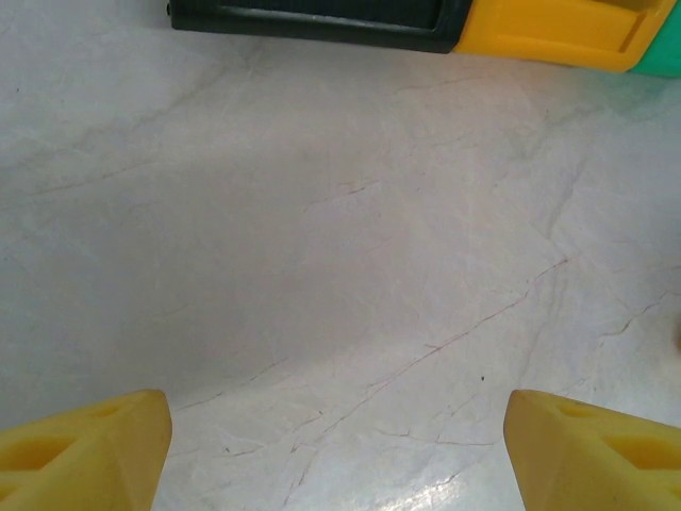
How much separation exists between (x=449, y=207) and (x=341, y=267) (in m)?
0.07

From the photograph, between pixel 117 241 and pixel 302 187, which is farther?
pixel 302 187

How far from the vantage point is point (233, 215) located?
0.549 ft

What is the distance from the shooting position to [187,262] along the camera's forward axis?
0.16 metres

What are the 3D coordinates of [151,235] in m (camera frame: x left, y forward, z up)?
(0.068, 0.155, 0.008)

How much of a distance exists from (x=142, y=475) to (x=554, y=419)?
3.11 inches

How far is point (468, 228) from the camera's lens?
20.7cm

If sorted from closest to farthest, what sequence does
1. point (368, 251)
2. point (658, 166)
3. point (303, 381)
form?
point (303, 381), point (368, 251), point (658, 166)

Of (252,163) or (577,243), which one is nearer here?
(252,163)

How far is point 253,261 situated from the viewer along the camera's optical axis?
0.17 meters

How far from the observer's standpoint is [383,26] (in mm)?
170

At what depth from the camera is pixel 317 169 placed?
0.18m

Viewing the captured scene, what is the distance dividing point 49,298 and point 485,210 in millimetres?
193

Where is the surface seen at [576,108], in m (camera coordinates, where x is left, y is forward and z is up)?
(-0.148, 0.253, 0.091)

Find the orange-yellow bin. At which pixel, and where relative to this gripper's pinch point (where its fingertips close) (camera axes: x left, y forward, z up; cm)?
(553, 32), offset (-10.5, 10.7, 14.3)

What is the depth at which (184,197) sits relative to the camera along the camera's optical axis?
162 millimetres

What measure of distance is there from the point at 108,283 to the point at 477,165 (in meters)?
0.18

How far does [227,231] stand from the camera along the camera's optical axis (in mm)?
165
